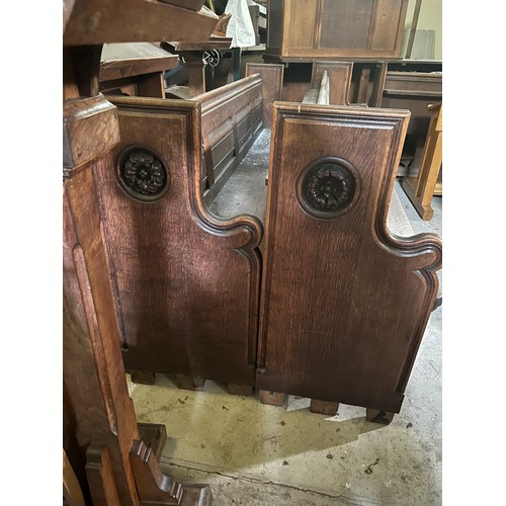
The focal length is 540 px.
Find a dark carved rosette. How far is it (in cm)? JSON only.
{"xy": [328, 187], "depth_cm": 144.2}
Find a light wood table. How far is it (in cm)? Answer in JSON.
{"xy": [427, 168], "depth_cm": 352.6}
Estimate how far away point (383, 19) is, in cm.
350.8
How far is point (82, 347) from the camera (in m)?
1.153
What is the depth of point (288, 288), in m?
1.624
